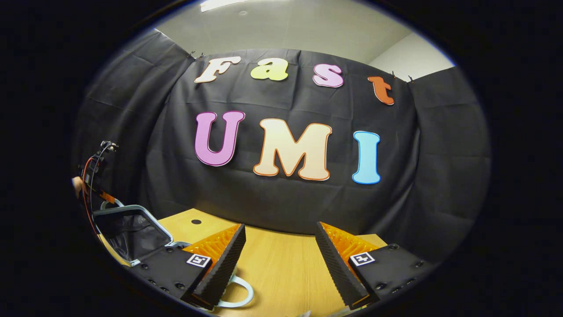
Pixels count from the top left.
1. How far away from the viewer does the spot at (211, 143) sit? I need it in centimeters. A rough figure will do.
roughly 65 centimeters
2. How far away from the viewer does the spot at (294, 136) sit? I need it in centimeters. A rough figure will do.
roughly 66 centimeters
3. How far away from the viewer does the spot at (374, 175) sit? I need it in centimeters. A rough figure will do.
roughly 62 centimeters
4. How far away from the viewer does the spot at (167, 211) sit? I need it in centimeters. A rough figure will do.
roughly 68 centimeters
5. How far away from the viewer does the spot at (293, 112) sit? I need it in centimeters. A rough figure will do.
roughly 67 centimeters
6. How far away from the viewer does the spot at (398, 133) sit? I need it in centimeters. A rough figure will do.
roughly 62 centimeters
